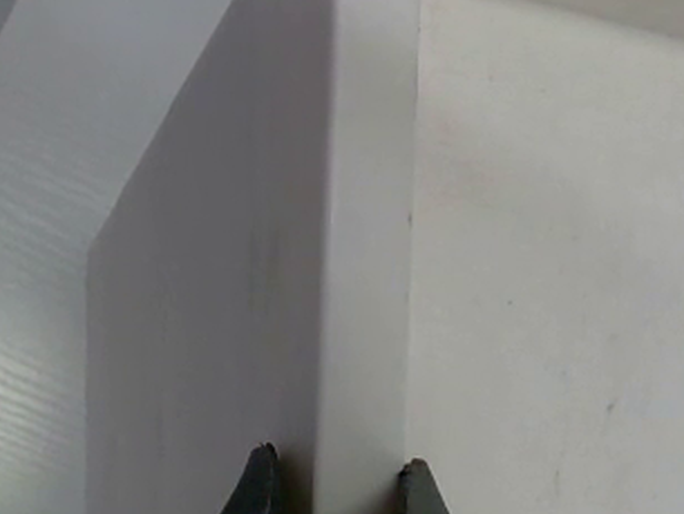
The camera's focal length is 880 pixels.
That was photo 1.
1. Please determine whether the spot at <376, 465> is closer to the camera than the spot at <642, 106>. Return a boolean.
true
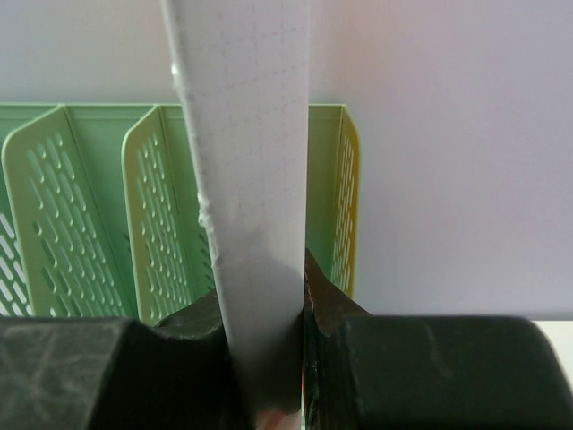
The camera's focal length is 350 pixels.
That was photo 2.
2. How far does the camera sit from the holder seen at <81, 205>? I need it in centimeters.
31.1 centimeters
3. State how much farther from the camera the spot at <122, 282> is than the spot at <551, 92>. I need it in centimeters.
8.0 centimeters
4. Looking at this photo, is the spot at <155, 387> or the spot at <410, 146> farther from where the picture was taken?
the spot at <410, 146>
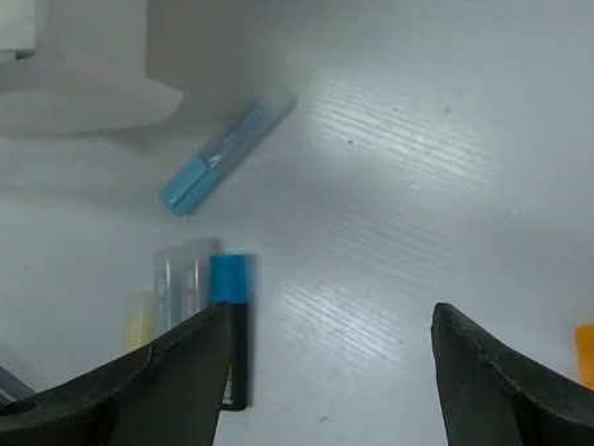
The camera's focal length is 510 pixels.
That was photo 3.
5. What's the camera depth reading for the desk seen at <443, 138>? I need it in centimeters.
30.3 centimeters
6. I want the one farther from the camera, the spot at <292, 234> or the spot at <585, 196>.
the spot at <292, 234>
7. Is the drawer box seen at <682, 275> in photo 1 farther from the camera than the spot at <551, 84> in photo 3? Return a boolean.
false
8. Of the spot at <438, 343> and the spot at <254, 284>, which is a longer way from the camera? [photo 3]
the spot at <254, 284>
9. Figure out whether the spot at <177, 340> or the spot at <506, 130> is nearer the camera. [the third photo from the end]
the spot at <506, 130>
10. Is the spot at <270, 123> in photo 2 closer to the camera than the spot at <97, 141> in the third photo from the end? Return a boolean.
true
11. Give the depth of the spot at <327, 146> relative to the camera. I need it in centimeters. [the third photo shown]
33.4 centimeters
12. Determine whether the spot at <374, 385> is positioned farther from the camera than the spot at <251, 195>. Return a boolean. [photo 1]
false
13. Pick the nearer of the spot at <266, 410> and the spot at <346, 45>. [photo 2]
the spot at <266, 410>
